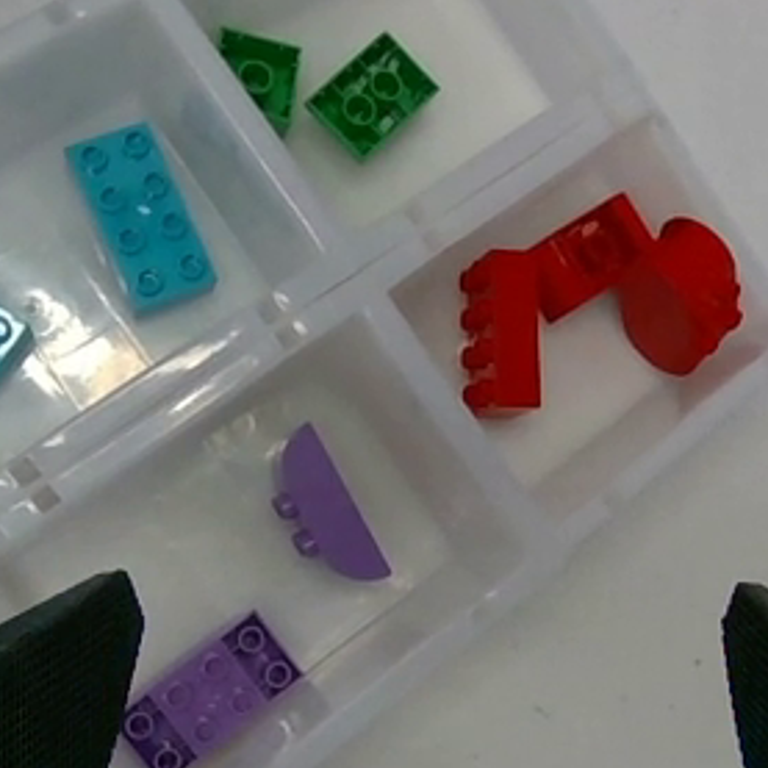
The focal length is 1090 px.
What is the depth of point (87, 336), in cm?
40.1
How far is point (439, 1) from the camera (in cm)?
46.7
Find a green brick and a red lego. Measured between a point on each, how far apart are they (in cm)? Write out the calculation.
Green brick: at (372, 98), depth ≈ 43.2 cm
Red lego: at (503, 356), depth ≈ 42.9 cm
Offset in the image plane ≈ 11.5 cm
Depth offset = 43.2 - 42.9 = 0.3 cm
Total distance = sqrt(offset in the image plane^2 + depth offset^2) = sqrt(11.5^2 + 0.3^2) = 11.5 cm
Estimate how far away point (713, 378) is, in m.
0.432
